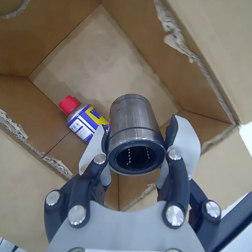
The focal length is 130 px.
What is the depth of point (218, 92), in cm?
16.0
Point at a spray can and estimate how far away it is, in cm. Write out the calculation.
Location: (82, 118)
Edges: (69, 128), (91, 105)
Size in pixels = √((91 − 69)² + (128 − 105)²) = 32 px
Real size ≈ 6.2 cm
Distance = focal length × real size ÷ size in pixels = 130 × 6.2 ÷ 32 = 25.2 cm
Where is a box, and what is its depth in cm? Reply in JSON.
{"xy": [193, 29], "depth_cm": 12.8}
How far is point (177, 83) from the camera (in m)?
0.238
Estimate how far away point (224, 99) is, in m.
0.162
